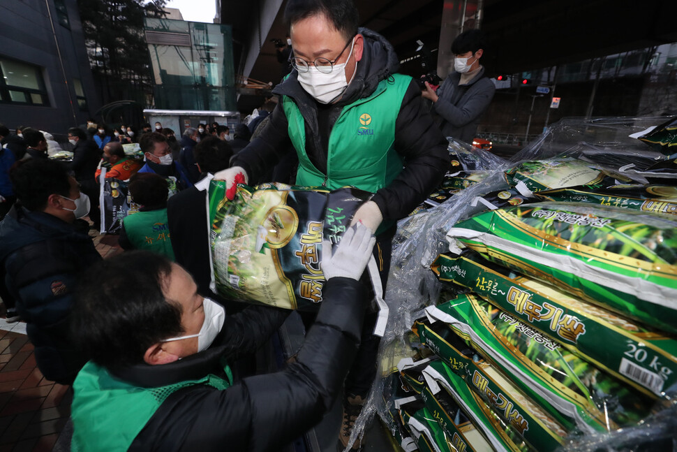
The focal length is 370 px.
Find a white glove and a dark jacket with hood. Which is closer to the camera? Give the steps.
White glove: pixel (348, 253), depth ≈ 93.4 cm
Dark jacket with hood: pixel (324, 118), depth ≈ 124.0 cm
Comparison: 93.4 < 124.0
Closer: white glove
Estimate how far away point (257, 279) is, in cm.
107.4
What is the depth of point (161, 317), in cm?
82.5
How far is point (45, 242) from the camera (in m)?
1.468
